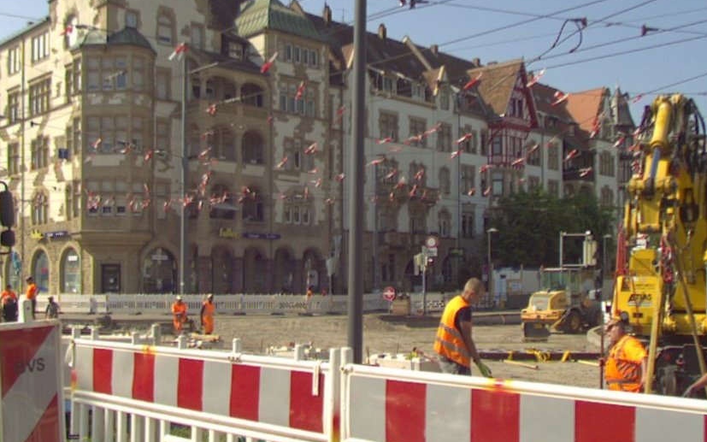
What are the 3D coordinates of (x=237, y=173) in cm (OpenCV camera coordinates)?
(-740, -289, 5317)

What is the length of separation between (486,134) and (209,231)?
33.6m

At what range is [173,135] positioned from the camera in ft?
171

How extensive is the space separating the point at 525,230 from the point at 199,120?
94.8 feet

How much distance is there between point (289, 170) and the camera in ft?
185

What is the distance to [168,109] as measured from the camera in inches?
2049

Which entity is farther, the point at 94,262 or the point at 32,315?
the point at 94,262

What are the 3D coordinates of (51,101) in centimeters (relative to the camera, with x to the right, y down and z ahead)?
(-1939, -748, 5345)

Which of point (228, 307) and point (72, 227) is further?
point (72, 227)

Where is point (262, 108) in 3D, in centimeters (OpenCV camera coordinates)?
(-601, -711, 5552)

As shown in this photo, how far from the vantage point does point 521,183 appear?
81253mm

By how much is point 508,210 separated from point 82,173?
114ft

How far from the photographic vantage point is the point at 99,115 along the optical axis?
4880 centimetres

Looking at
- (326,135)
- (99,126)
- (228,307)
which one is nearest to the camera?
(228,307)

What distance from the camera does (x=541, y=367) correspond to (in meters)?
2.96

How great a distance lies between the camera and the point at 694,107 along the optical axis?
1113cm

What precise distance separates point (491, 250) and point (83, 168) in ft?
113

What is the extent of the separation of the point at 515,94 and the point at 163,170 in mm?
37751

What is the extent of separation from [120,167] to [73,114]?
4.37m

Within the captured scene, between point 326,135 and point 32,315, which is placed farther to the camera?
point 326,135

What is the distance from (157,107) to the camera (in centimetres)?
5150

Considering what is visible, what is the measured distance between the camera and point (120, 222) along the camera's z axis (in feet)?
159

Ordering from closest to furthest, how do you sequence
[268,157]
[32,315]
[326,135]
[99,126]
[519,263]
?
[32,315] → [99,126] → [268,157] → [326,135] → [519,263]
